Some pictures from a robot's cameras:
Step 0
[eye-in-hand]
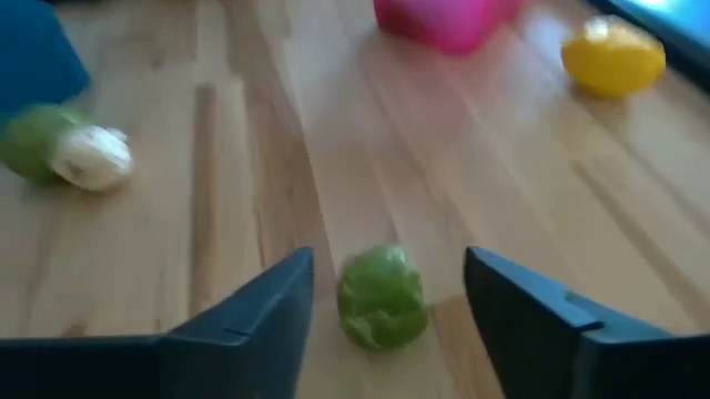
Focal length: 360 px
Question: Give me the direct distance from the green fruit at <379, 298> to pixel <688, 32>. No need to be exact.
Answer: 36 cm.

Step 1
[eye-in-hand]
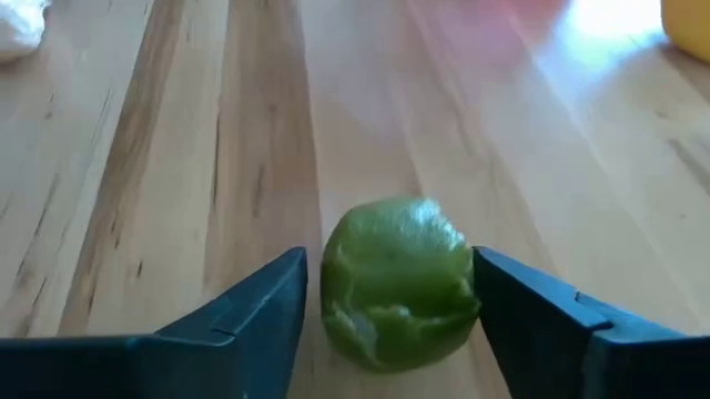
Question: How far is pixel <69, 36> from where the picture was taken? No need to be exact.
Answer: 19 cm.

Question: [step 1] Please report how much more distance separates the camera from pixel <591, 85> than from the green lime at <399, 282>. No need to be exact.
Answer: 11 cm.

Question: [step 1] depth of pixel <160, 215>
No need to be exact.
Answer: 14 cm.

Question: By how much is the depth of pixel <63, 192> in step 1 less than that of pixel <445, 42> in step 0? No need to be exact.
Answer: 19 cm.

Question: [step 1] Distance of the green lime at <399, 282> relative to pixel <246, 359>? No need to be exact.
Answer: 4 cm.

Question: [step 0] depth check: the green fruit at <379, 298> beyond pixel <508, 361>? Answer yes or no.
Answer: Yes.

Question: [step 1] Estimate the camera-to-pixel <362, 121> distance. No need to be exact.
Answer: 18 cm.

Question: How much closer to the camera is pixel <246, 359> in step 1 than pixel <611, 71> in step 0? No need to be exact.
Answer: 21 cm.

